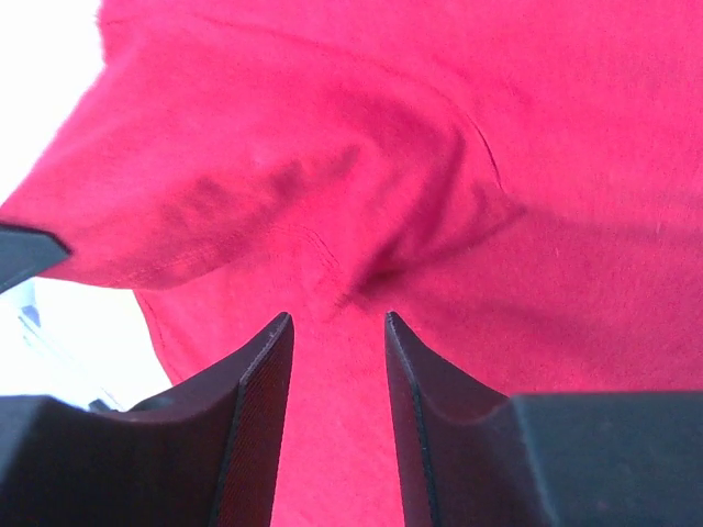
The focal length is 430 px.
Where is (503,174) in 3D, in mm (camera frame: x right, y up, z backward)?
(50, 31, -144)

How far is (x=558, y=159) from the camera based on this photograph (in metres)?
0.134

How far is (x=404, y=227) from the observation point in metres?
0.159

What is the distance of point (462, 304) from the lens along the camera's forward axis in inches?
6.77

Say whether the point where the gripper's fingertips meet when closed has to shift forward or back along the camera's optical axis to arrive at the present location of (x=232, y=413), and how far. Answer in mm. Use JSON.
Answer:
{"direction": "back", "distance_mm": 72}

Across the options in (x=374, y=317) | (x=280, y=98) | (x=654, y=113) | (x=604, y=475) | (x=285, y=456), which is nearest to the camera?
(x=604, y=475)

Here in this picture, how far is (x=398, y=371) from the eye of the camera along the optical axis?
0.331ft

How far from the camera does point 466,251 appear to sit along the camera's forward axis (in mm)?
165

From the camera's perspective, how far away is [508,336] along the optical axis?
0.538 feet

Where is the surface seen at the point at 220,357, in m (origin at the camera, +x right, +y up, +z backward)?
(-0.090, -0.061, -0.288)

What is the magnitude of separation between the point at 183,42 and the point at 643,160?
176 millimetres

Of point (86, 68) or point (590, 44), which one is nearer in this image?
point (590, 44)

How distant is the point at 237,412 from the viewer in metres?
0.080

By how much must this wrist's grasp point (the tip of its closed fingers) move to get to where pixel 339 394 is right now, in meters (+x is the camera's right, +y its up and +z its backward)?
(-0.002, -0.049, -0.079)

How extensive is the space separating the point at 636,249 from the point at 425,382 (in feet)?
0.293

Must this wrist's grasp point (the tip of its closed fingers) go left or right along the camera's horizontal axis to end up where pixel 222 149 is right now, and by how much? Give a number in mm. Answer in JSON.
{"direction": "left", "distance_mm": 45}

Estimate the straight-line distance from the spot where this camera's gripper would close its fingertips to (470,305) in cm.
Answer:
5.6

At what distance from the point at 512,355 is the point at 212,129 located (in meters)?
0.146

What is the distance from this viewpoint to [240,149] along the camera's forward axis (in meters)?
0.164

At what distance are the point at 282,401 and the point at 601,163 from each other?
117 millimetres

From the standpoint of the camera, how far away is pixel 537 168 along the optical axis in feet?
0.453

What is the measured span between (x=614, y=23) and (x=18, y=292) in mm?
665

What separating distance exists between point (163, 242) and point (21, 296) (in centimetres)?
50.4

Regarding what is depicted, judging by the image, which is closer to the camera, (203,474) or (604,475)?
(604,475)

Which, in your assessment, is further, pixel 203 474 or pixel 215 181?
pixel 215 181

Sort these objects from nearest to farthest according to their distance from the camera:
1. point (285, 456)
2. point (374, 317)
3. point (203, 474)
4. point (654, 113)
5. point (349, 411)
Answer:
1. point (203, 474)
2. point (654, 113)
3. point (374, 317)
4. point (349, 411)
5. point (285, 456)

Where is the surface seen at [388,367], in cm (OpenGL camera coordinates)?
(1.0, -3.1, -13.3)
